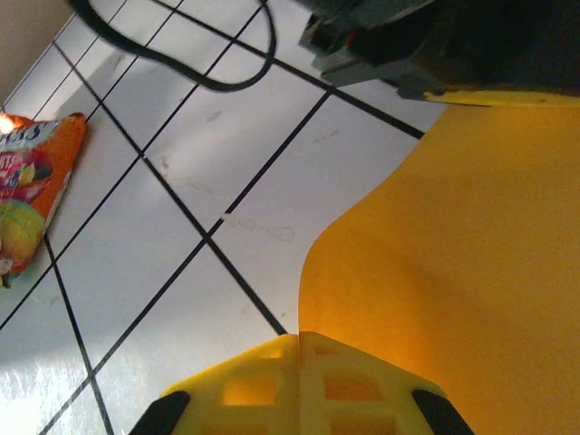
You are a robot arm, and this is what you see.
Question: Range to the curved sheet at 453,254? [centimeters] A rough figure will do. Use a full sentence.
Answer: The curved sheet at 453,254 is at a depth of 13 centimeters.

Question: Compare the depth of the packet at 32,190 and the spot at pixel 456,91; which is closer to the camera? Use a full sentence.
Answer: When the packet at 32,190 and the spot at pixel 456,91 are compared by distance to the camera, the closer is the spot at pixel 456,91.

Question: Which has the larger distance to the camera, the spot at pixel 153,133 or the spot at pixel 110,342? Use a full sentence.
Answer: Of the pair the spot at pixel 153,133 and the spot at pixel 110,342, the one farther out is the spot at pixel 153,133.

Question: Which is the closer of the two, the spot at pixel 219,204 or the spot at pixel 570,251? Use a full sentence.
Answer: Between the spot at pixel 219,204 and the spot at pixel 570,251, the one closer to the camera is the spot at pixel 570,251.

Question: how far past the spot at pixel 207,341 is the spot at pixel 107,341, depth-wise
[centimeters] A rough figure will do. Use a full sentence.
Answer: Relative to the spot at pixel 207,341, the spot at pixel 107,341 is further back by 3 centimeters.

